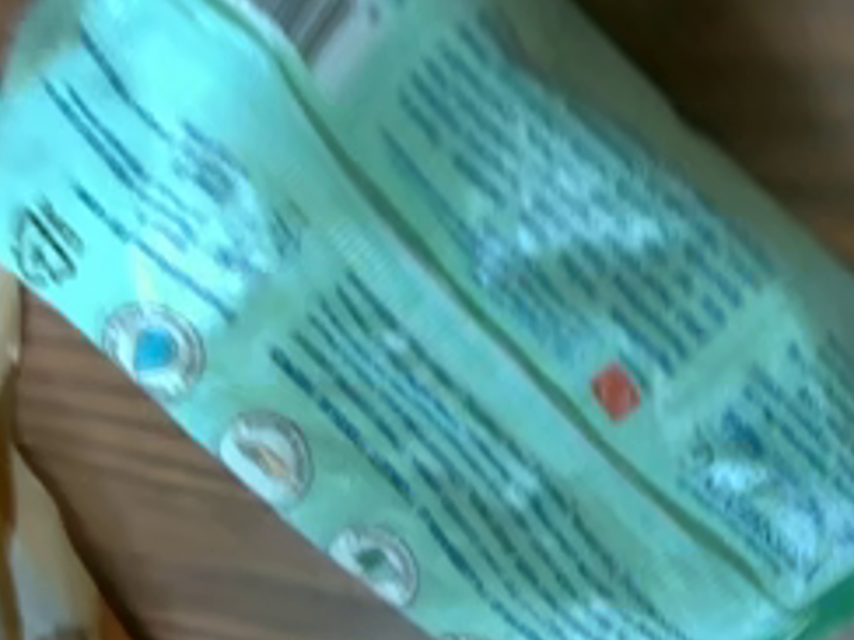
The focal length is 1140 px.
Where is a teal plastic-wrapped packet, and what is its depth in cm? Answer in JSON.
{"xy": [323, 166], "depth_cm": 12.3}
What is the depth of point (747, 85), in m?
0.135
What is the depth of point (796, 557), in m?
0.126
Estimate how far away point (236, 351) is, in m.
0.137
